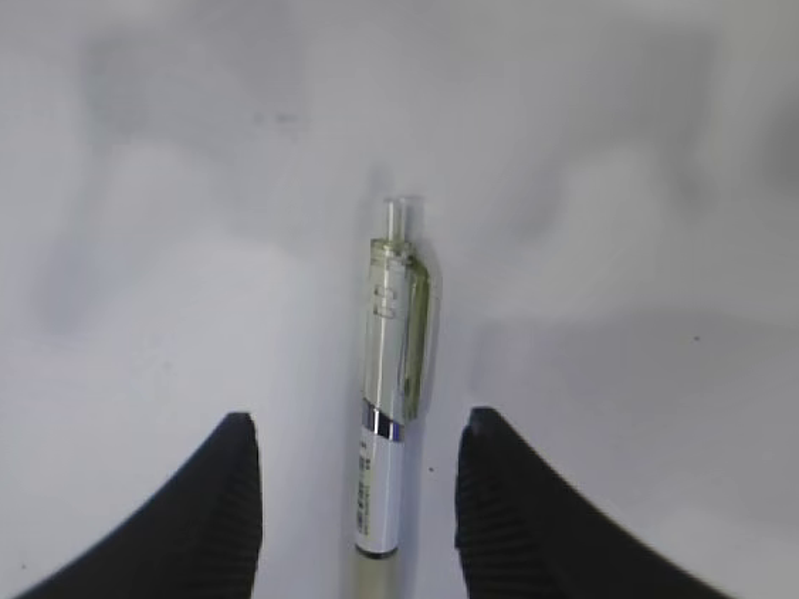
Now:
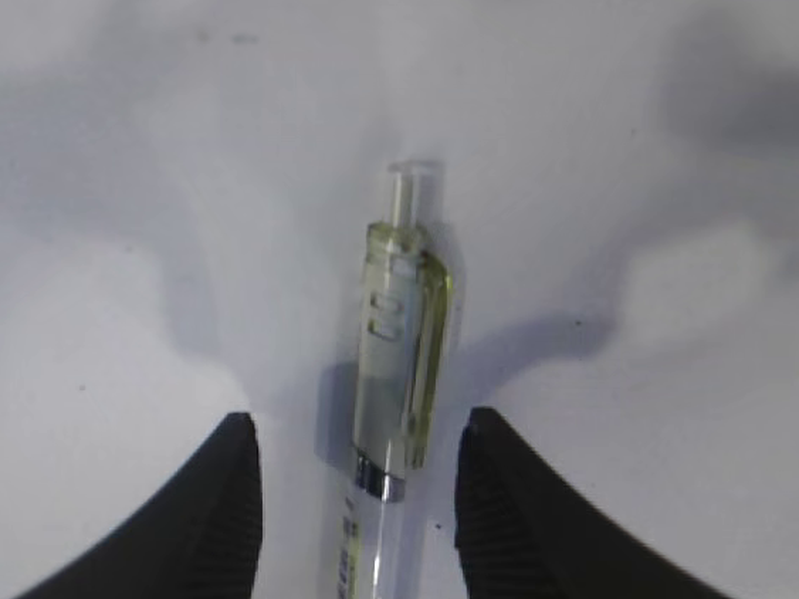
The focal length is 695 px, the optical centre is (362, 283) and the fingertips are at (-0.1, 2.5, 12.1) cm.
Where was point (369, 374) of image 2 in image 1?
[375, 344]
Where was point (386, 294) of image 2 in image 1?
[385, 285]
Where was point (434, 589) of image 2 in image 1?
[431, 523]
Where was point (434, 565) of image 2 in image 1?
[430, 501]
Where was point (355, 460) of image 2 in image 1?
[367, 411]
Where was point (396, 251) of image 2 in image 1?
[391, 255]
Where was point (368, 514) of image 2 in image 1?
[378, 451]
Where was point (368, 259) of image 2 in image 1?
[372, 262]
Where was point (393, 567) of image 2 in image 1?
[399, 494]
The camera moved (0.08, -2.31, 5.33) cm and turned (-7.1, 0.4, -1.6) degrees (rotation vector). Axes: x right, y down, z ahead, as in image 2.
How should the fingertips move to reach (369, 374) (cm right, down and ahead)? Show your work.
Same point in image 1: (375, 344)
Lens distortion: small
Without the rotation = (375, 344) rotated by (7.1, -0.4, 1.6) degrees = (370, 258)
Parallax in y = 258 − 374 = -116 px
Pixels from centre = 258 − 283 = -25 px
Depth = (focal length × move down − pixels from centre × move ahead) ÷ parallax = (695 × (-2.31) − (-25) × 5.33) ÷ (-116) = (-1605.45 − (-133.25)) ÷ (-116) = -1472.2 ÷ (-116) = 12.7 cm
Right of the camera = (x − centre x) × depth ÷ focal length = (369 − 362) × 12.7 ÷ 695 = 0.1 cm
Down from the camera = (y − centre y) × depth ÷ focal length = (374 − 283) × 12.7 ÷ 695 = 1.7 cm
From the fingertips = (right, down, depth) − fingertips = (0.1, 1.7, 12.7) − (-0.1, 2.5, 12.1) = (0.2, -0.8, 0.6) cm
Between the fingers? maybe
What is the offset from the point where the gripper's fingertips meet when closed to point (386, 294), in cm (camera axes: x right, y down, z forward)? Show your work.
Same point in image 1: (385, 285)
Lens distortion: small
Without the rotation = (385, 285) rotated by (7.1, -0.4, 1.6) degrees = (381, 199)
Parallax in y = 199 − 294 = -95 px
Pixels from centre = 199 − 283 = -84 px
Depth = (focal length × move down − pixels from centre × move ahead) ÷ parallax = (695 × (-2.31) − (-84) × 5.33) ÷ (-95) = (-1605.45 − (-447.72)) ÷ (-95) = -1157.73 ÷ (-95) = 12.2 cm
Right of the camera = (x − centre x) × depth ÷ focal length = (386 − 362) × 12.2 ÷ 695 = 0.4 cm
Down from the camera = (y − centre y) × depth ÷ focal length = (294 − 283) × 12.2 ÷ 695 = 0.2 cm
From the fingertips = (right, down, depth) − fingertips = (0.4, 0.2, 12.2) − (-0.1, 2.5, 12.1) = (0.5, -2.3, 0.1) cm
Between the fingers? no
